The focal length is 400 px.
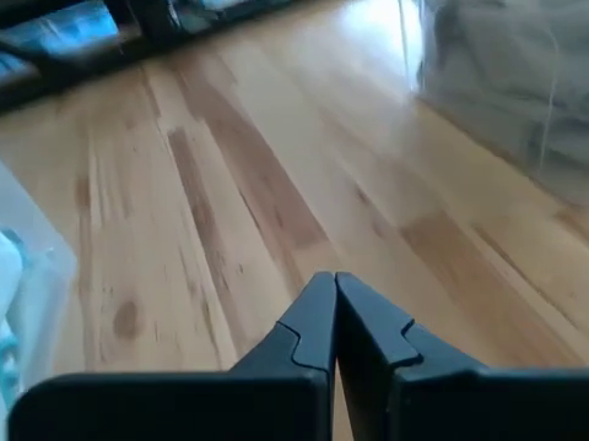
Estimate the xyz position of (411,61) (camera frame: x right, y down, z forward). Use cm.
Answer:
(11.2, -15.1, 37.7)

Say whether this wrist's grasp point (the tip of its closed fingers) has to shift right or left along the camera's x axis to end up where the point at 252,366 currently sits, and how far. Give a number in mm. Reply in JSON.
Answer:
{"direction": "left", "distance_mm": 18}

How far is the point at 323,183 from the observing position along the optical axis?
1.103 feet

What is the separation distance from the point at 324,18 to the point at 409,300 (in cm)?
47.6

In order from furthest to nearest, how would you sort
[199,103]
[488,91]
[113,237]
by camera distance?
[199,103] > [113,237] > [488,91]

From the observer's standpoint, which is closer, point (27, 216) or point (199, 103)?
point (27, 216)

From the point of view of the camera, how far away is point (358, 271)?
270mm

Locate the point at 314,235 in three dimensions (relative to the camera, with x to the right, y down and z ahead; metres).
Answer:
(0.015, 0.012, 0.299)

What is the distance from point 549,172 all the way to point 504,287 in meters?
0.10

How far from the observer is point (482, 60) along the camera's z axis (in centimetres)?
28.2

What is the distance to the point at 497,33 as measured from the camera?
256 millimetres

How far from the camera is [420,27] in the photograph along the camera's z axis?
0.34 meters

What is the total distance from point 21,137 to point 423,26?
1.617ft

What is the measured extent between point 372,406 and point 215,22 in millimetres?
652

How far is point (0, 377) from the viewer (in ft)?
0.76

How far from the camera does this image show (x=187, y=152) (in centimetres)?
40.8

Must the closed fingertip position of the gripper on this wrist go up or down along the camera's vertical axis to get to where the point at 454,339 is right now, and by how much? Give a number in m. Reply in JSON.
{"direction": "down", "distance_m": 0.050}

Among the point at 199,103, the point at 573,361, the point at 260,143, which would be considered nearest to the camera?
the point at 573,361

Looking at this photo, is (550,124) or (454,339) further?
(550,124)

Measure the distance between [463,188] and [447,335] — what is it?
0.12 metres

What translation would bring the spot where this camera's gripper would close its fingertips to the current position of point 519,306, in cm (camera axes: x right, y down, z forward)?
(12.0, 3.2, 12.2)

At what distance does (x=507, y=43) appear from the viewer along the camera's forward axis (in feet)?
0.83

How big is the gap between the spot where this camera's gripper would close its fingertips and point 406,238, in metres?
0.18

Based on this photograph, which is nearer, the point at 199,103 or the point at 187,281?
the point at 187,281

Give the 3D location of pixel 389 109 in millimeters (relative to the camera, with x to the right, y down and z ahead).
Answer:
(93, -109, 389)

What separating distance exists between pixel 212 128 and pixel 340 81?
5.93 inches

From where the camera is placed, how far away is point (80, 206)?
38.1 centimetres
